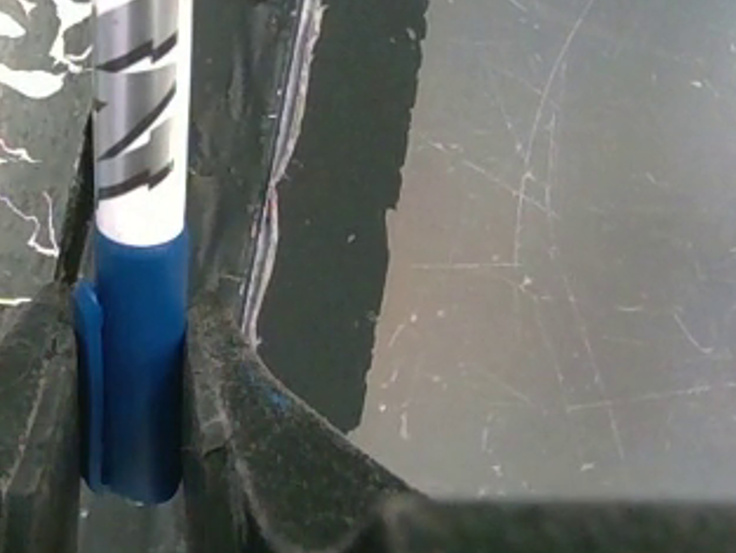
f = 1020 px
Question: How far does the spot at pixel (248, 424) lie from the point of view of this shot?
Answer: Looks like 9.1 cm.

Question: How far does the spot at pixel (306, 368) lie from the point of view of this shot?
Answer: Looks like 36.4 cm.

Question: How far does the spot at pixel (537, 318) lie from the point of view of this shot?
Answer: Looks like 43.5 cm.

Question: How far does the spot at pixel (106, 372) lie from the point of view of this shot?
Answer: Looks like 11.8 cm.

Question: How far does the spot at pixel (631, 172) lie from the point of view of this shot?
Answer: Looks like 46.8 cm.

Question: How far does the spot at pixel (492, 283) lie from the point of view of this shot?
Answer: Looks like 41.9 cm.

